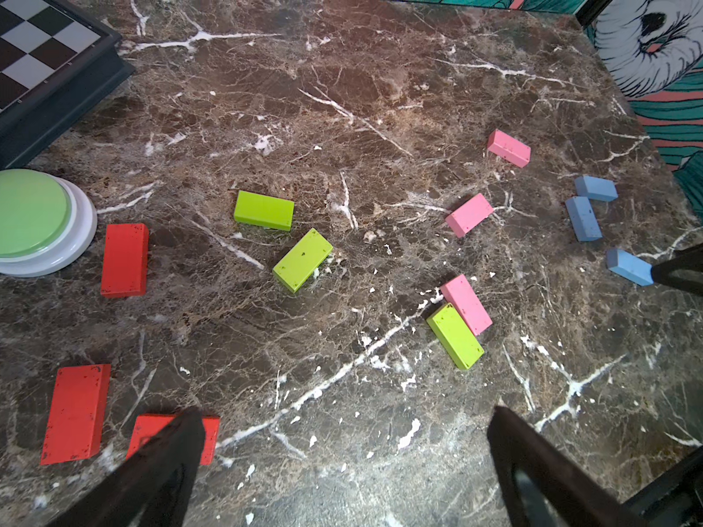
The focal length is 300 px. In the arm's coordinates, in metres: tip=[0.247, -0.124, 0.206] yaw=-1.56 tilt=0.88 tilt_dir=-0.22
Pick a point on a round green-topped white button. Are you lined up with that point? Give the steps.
Round green-topped white button: at (12, 212)
Going straight down, the gripper lands at: (289, 396)
Gap right in the image ≈ -0.229 m
Gap up in the image ≈ 0.129 m
Image right, in the arm's axes = (cos(yaw), sin(yaw)) = (cos(-1.56), sin(-1.56)) = (0.011, -1.000)
Image up, in the arm's axes = (-sin(yaw), cos(yaw)) = (1.000, 0.011)
Move = gap right * image right + gap up * image up = -0.229 * (0.011, -1.000) + 0.129 * (1.000, 0.011) = (0.126, 0.230) m
New position = tip + move = (0.247, -0.124) + (0.126, 0.230) = (0.373, 0.106) m
Length of the move = sqrt(0.126^2 + 0.230^2) = 0.262 m
Lined up (within 0.02 m)? 0.262 >= 0.02, so no
